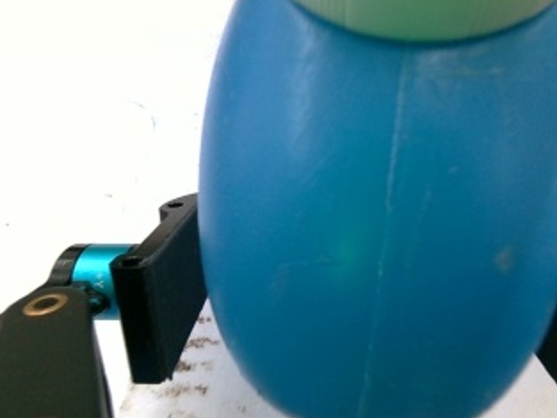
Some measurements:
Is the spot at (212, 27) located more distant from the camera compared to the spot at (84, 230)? yes
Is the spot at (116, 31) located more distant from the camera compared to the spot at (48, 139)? yes
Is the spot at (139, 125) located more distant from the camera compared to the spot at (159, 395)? yes
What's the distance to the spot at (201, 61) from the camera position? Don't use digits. eleven inches
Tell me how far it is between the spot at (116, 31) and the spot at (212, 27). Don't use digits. three inches
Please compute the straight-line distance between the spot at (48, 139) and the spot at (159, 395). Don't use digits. seven inches
